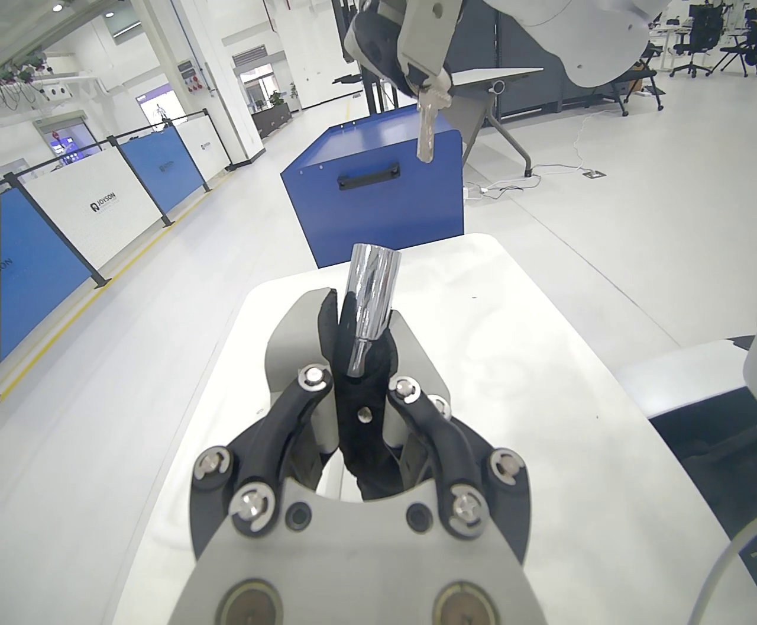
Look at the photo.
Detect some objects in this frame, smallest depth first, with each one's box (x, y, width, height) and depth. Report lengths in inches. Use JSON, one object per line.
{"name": "white folding table", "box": [114, 234, 643, 391], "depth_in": 8.8}
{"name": "blue metal box", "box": [281, 105, 182, 163], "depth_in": 24.4}
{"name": "white folding table", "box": [440, 67, 103, 110], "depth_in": 80.0}
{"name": "white barrier panel", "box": [25, 148, 136, 120], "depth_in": 112.4}
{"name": "blue barrier panel", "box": [121, 127, 82, 85], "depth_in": 151.2}
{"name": "white barrier panel", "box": [176, 115, 53, 66], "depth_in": 186.3}

